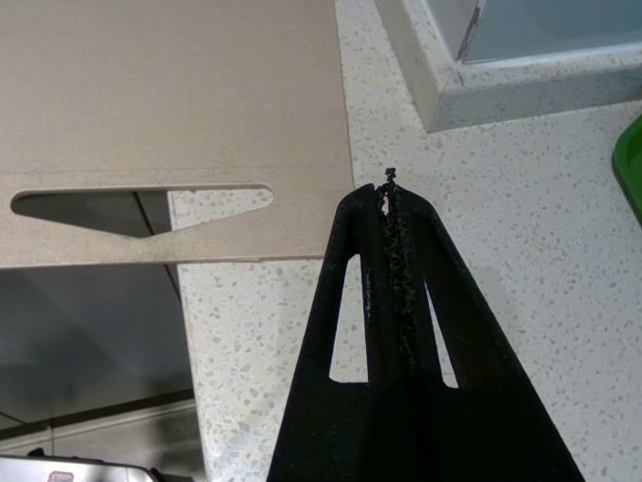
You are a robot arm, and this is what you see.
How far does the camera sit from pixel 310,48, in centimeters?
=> That's 41 cm.
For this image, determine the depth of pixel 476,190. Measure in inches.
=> 14 in or so.
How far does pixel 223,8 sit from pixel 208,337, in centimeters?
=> Looks like 25 cm.
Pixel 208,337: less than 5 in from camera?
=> No.
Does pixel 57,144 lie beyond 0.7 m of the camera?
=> No.
